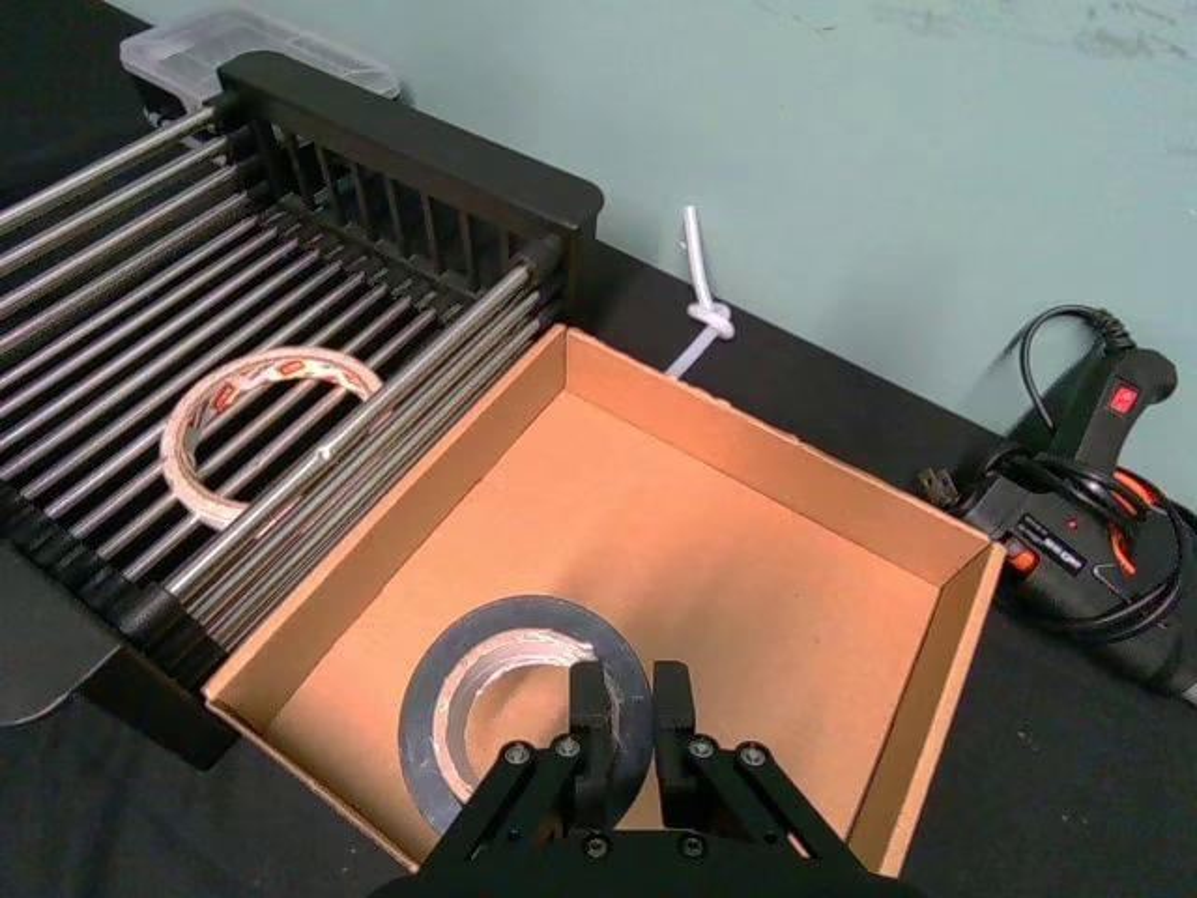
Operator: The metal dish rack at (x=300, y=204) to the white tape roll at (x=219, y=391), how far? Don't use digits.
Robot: Fourteen centimetres.
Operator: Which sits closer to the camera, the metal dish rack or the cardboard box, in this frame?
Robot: The cardboard box.
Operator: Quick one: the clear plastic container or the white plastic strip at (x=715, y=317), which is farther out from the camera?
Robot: The clear plastic container.
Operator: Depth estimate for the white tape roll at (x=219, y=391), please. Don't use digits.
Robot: Thirty-two centimetres.
